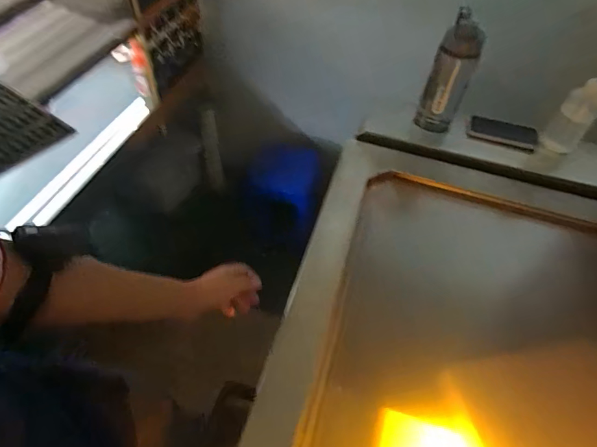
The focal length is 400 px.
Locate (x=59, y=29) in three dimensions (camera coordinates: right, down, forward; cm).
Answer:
(-72.4, -58.7, 118.5)

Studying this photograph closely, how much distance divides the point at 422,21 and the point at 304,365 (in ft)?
4.428

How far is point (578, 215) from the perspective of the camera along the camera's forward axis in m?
0.895

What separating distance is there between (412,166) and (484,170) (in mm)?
178

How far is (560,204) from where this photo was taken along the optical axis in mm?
912

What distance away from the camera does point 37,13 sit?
3.793 feet

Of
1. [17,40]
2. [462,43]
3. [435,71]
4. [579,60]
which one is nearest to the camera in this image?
[462,43]

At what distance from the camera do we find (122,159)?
1.437 m

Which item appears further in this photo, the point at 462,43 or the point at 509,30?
the point at 509,30

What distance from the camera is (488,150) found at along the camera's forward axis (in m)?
0.992

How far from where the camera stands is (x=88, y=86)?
169.8 centimetres

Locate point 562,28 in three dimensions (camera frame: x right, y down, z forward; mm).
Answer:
(920, -678, 1392)

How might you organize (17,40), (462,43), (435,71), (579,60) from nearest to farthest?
(462,43)
(435,71)
(17,40)
(579,60)

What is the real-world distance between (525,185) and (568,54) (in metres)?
0.819

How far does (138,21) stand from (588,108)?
137.7 cm

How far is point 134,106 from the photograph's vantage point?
183.8 cm

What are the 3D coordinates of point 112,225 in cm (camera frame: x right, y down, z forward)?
(-69.6, 0.7, 148.5)

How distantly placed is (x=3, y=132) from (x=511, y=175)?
1.194m

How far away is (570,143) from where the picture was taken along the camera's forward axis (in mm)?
966

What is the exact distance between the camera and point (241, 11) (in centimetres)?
161.2

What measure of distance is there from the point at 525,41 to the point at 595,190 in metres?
0.811

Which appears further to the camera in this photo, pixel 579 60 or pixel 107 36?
pixel 579 60

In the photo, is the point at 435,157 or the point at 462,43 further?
the point at 435,157
